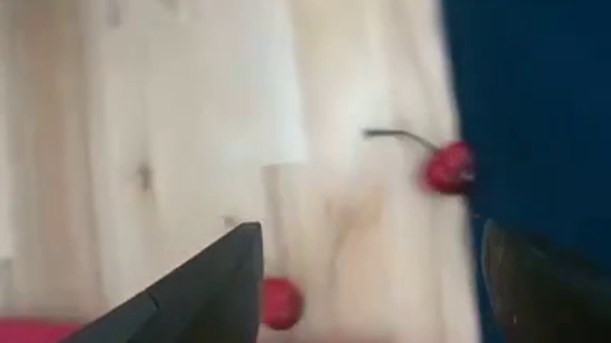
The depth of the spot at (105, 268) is 0.24 m.
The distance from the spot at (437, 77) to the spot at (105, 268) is 0.18 m.
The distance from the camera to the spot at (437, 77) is 0.26 m.
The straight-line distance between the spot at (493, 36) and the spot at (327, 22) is 0.08 m.
